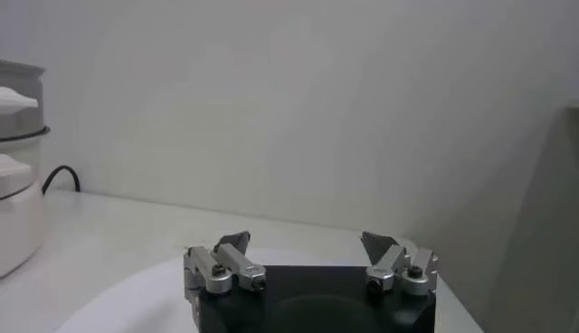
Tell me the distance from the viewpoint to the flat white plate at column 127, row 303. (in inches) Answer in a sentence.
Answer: The distance from the camera to the flat white plate at column 127, row 303 is 11.0 inches.
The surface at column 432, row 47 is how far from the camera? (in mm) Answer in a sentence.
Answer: The camera sees the surface at column 432, row 47 at a depth of 496 millimeters.
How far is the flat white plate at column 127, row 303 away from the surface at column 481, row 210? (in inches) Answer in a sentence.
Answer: The estimated distance from the surface at column 481, row 210 to the flat white plate at column 127, row 303 is 22.7 inches.
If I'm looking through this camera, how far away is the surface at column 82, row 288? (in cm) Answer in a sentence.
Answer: Seen from the camera, the surface at column 82, row 288 lies at a depth of 31.5 centimeters.
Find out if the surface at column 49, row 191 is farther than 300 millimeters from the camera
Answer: Yes
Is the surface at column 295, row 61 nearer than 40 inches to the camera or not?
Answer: Yes
